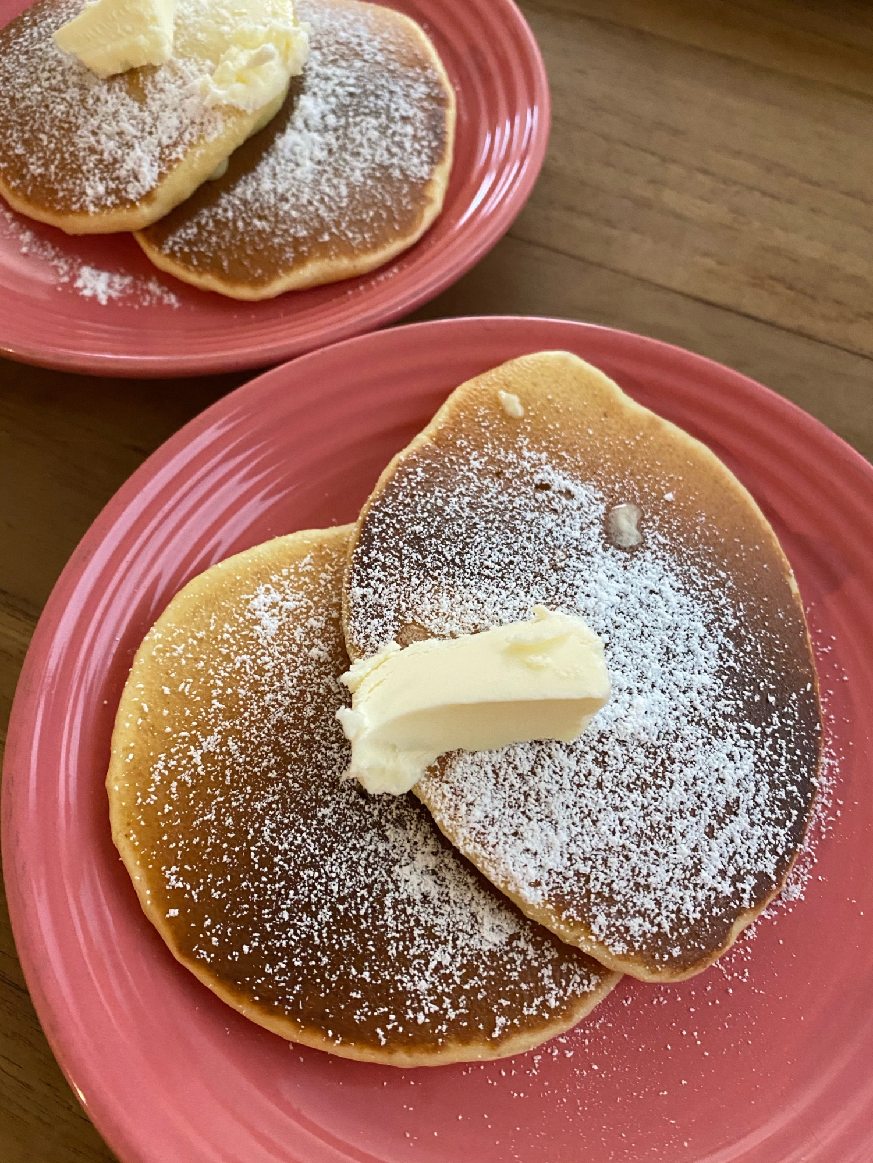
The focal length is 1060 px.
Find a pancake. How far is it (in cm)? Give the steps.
Pixel: (670, 655)
Edge pixels: (493, 371), (717, 952)
Apparent size = √((717 − 493)² + (952 − 371)²) = 623 px
Real size ≈ 14.8 cm
Depth = focal length × real size ÷ apparent size = 1060 × 14.8 ÷ 623 = 25.2 cm
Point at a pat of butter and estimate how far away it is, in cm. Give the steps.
Pixel: (471, 696)
Edge pixels: (345, 734), (602, 657)
Apparent size = √((602 − 345)² + (734 − 657)²) = 268 px
Real size ≈ 5.8 cm
Depth = focal length × real size ÷ apparent size = 1060 × 5.8 ÷ 268 = 22.9 cm
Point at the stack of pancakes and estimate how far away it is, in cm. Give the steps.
Pixel: (491, 823)
Edge pixels: (177, 957), (765, 521)
Apparent size = √((765 − 177)² + (957 − 521)²) = 732 px
Real size ≈ 16.7 cm
Depth = focal length × real size ÷ apparent size = 1060 × 16.7 ÷ 732 = 24.2 cm
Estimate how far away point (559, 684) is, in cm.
22.6
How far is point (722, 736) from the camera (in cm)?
24.7
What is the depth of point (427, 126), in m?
0.320
